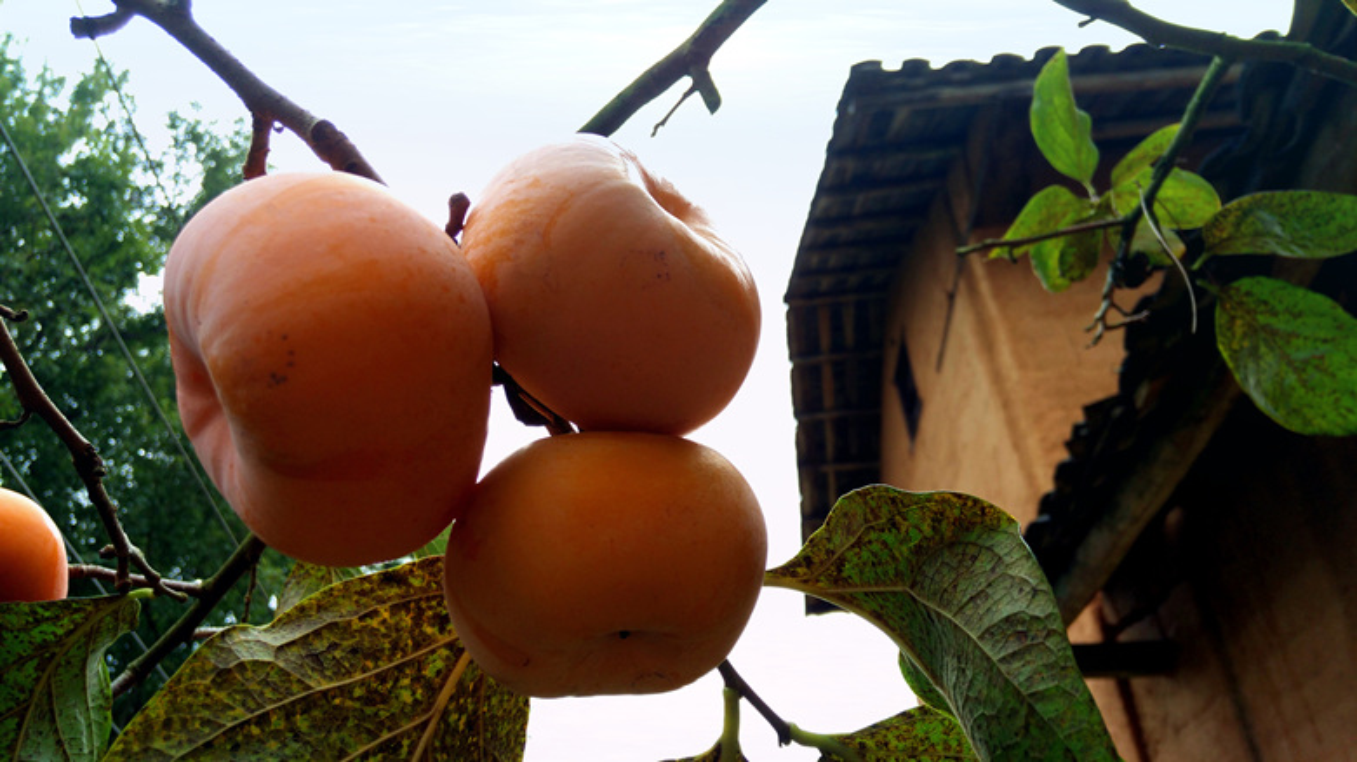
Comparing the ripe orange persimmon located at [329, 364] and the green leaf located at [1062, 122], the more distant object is the green leaf.
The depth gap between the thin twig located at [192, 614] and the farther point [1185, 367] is 28.7 cm.
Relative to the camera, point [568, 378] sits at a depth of 30.7 cm.
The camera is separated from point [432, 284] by 29.9 cm.
